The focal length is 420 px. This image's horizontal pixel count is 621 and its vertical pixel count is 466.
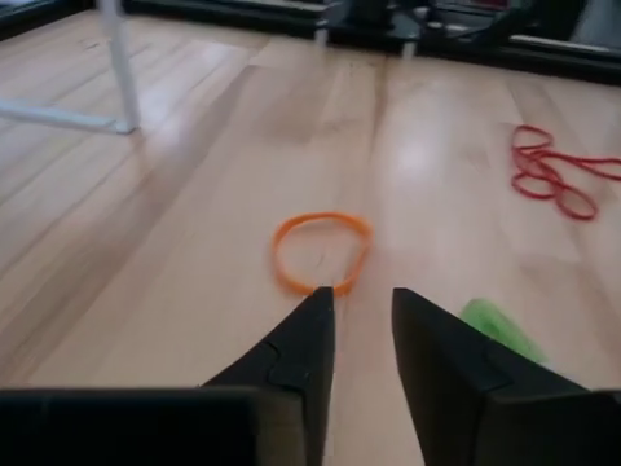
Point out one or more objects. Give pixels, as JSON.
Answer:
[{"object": "thin orange rubber band", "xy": [321, 251]}]

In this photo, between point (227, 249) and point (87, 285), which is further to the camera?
point (227, 249)

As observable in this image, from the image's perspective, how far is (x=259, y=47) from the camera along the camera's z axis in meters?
0.488

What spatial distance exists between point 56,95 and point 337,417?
34.8 centimetres

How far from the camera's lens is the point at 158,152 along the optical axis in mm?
296

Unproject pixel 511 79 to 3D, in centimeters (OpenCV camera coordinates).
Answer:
(23.3, -17.8, 47.6)

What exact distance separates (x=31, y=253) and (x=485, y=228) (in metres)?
0.253

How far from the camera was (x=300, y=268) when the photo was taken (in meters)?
0.218

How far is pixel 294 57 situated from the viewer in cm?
47.1

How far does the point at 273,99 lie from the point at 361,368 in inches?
10.86

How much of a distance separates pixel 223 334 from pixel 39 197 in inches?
5.95

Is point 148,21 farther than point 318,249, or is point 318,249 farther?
point 148,21

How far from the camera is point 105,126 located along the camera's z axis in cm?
31.5

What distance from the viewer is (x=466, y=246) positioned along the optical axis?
0.241 meters

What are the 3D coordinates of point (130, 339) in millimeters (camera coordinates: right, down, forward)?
(-76, 45, 179)

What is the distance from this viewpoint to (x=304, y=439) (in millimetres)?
63

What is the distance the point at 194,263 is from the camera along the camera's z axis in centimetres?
21.6

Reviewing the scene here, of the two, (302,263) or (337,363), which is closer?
(337,363)
